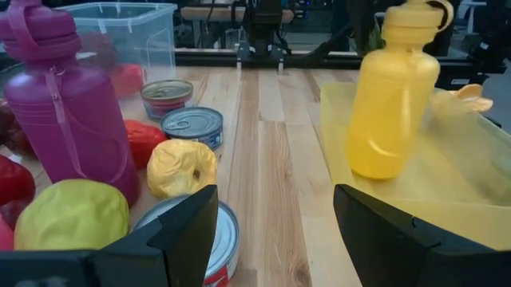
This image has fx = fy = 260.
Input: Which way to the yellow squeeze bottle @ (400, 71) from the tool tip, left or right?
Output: right
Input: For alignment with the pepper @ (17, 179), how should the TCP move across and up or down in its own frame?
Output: 235 millimeters left, 56 millimeters down
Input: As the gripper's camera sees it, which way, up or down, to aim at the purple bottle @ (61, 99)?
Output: up
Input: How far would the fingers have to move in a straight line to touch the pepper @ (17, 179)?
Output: about 268 millimeters
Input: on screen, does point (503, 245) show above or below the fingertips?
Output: below
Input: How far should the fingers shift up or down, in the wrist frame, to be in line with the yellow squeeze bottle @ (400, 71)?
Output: 39 millimeters up
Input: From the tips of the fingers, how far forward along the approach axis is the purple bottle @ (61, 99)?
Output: about 88 millimeters
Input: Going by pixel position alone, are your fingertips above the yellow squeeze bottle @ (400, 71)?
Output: no
